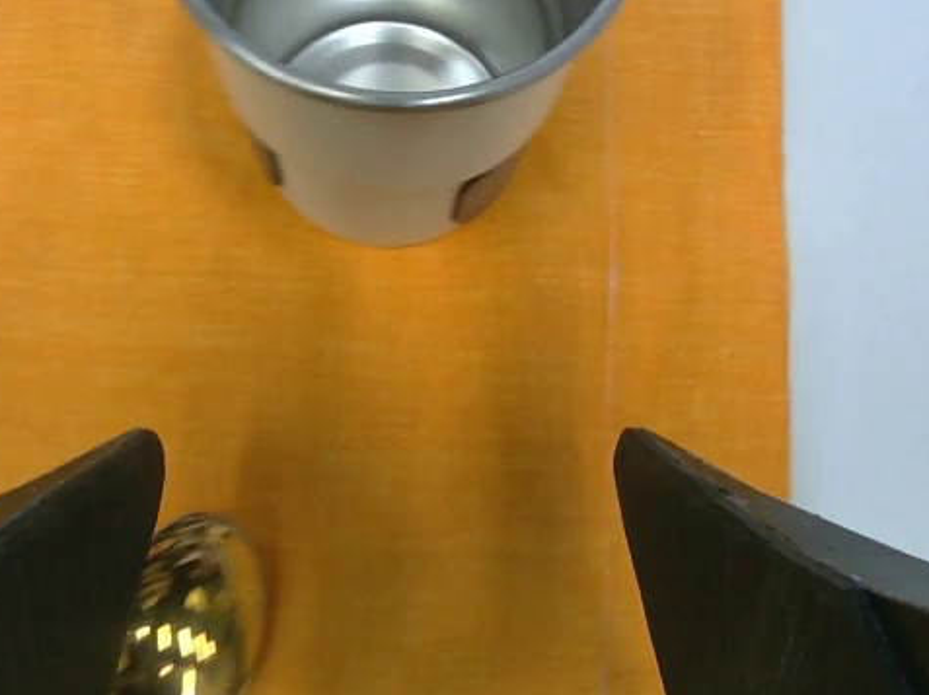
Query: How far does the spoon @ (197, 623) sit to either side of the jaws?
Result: Left: 0.037 m
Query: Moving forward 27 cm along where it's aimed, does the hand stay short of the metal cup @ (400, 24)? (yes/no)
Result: No
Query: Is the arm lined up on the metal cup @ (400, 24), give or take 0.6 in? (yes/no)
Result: No
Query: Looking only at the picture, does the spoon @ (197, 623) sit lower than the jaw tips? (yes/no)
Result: Yes
